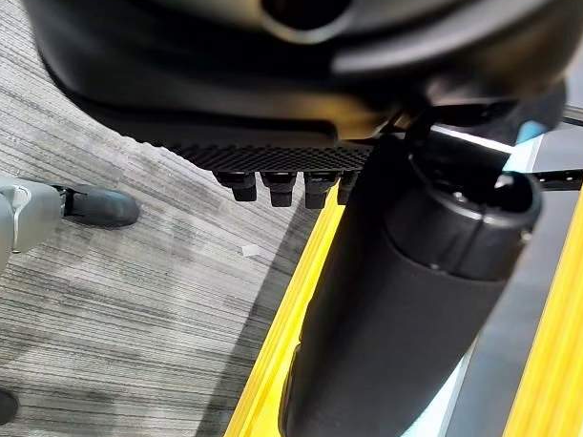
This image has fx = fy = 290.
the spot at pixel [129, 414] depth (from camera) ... 606 mm
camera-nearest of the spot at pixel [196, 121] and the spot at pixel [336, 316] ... the spot at pixel [196, 121]
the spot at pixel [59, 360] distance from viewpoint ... 546 mm
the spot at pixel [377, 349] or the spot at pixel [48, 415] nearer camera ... the spot at pixel [377, 349]
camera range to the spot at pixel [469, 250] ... 63 mm
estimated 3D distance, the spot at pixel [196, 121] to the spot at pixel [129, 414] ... 758 mm
